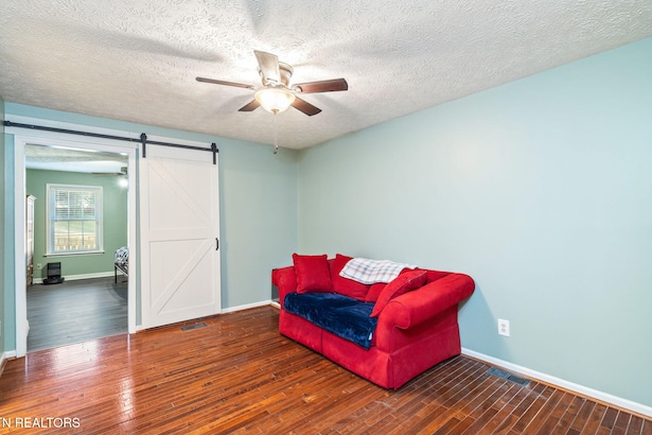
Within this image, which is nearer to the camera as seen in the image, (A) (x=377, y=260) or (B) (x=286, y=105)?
(B) (x=286, y=105)

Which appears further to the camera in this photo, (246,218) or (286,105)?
(246,218)

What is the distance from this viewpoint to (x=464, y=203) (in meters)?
3.12

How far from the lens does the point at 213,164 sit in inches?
174

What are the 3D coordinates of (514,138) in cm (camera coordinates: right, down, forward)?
(167, -70, 278)

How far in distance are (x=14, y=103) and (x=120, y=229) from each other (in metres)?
5.31

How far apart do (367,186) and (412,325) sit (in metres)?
2.14

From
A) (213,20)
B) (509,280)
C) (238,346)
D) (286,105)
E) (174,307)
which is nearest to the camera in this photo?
(213,20)

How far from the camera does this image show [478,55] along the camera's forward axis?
2.32 metres

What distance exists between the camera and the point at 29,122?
3.22 meters

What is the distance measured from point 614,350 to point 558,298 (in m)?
0.45

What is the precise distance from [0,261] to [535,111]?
16.3ft

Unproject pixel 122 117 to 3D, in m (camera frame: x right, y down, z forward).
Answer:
(-2.36, -1.16, 3.62)

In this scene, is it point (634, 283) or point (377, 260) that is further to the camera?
point (377, 260)

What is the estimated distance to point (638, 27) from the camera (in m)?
2.00

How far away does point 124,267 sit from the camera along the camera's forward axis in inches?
238

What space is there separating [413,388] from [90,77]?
370cm

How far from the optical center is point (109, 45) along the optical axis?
2124 millimetres

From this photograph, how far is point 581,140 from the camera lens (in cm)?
242

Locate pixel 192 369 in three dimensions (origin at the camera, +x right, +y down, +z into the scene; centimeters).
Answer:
(-123, 140, 287)

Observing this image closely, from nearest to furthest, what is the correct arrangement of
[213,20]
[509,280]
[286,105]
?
[213,20] < [286,105] < [509,280]

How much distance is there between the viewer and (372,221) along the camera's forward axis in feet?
13.3

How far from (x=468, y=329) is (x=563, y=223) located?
130 cm
